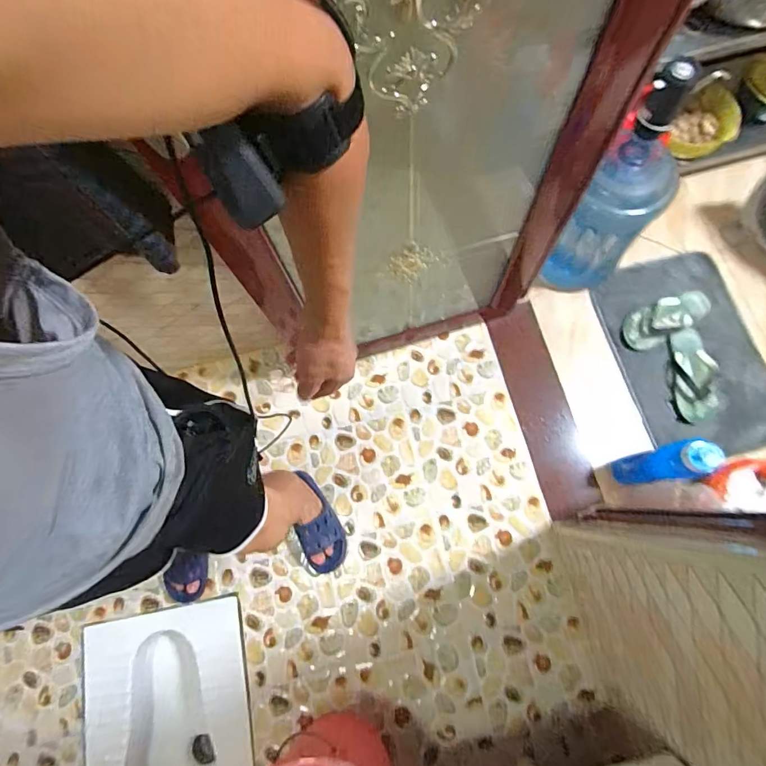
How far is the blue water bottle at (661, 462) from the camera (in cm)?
104.6
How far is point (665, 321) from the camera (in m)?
1.262
